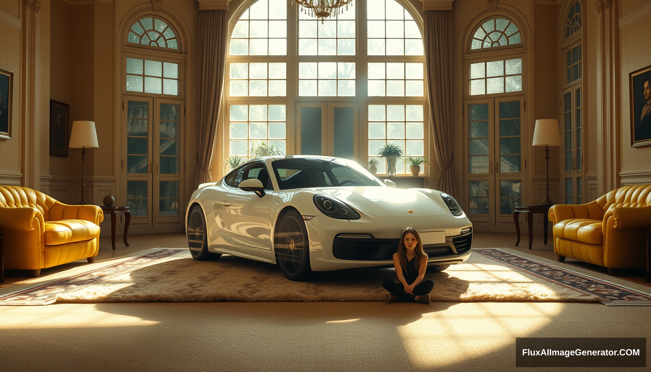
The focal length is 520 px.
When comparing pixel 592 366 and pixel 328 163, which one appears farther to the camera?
pixel 328 163

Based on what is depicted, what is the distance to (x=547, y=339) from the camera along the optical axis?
243 centimetres

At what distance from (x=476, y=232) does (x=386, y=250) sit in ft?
21.5

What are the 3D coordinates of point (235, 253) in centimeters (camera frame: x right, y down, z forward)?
(-82, 61, 471)

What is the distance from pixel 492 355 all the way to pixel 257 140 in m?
8.30

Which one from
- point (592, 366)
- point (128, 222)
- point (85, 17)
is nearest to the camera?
point (592, 366)

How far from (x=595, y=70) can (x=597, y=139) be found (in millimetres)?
1176

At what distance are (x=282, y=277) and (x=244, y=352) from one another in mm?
1916

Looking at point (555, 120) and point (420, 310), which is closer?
point (420, 310)

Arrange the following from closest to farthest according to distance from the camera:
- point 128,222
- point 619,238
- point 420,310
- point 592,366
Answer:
point 592,366, point 420,310, point 619,238, point 128,222

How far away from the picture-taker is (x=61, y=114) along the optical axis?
8.73 m

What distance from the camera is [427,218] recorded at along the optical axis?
3.73 metres

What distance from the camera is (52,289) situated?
12.5ft

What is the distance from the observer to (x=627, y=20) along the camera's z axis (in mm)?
6477

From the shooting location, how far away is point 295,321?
2844 mm

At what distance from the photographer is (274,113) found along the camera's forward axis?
10109mm

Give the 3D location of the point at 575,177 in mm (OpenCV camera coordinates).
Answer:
(4072, -146, 8461)

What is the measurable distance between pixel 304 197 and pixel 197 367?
77.0 inches

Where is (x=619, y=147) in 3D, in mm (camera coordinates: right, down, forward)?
(3768, -499, 6656)

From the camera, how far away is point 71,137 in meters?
7.46

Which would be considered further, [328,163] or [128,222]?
[128,222]

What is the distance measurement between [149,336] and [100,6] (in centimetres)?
826

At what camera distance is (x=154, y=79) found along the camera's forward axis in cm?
963
